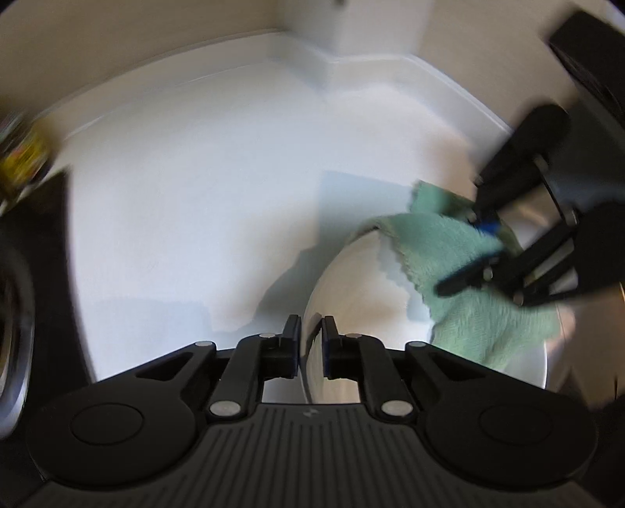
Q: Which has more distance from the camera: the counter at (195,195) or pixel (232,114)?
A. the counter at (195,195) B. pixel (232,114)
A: B. pixel (232,114)
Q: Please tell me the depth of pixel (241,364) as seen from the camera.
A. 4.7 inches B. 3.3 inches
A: B. 3.3 inches
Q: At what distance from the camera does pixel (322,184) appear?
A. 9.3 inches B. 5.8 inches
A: A. 9.3 inches
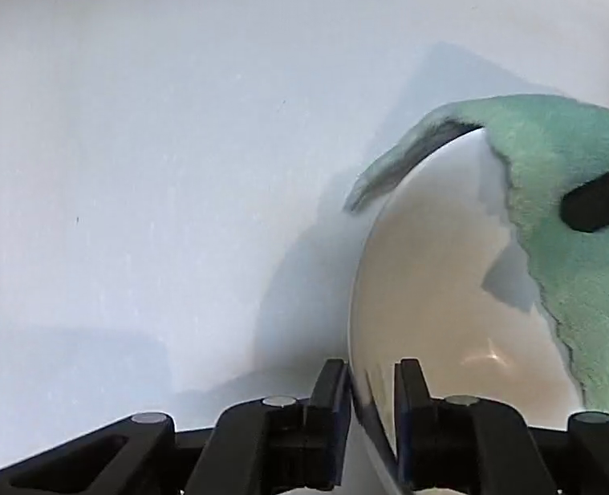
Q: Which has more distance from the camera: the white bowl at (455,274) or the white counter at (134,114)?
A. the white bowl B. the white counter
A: B. the white counter
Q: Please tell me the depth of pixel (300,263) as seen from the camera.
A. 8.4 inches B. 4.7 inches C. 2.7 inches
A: A. 8.4 inches
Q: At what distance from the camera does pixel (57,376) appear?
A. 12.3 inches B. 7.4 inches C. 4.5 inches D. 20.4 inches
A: B. 7.4 inches
